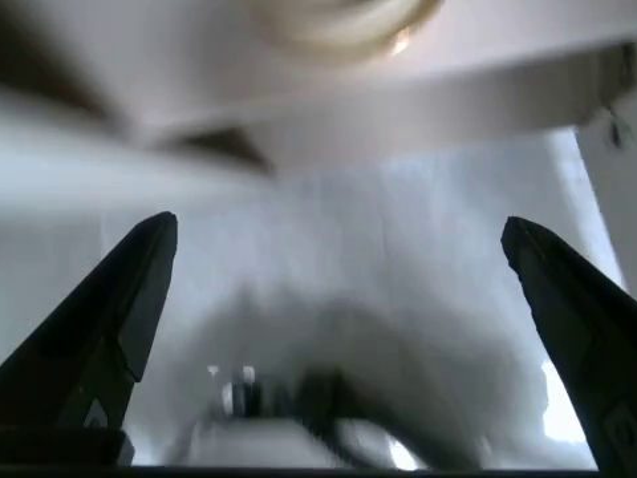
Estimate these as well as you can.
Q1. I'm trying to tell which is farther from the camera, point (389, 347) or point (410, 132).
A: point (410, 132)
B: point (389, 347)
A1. B

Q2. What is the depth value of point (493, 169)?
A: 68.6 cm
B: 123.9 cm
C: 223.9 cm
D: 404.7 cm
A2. A

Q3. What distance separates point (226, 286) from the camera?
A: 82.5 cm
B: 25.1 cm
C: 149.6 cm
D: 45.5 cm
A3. A

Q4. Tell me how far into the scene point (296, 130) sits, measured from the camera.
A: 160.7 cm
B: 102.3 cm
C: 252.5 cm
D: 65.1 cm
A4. D

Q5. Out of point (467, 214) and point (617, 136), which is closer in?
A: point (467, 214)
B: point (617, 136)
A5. B

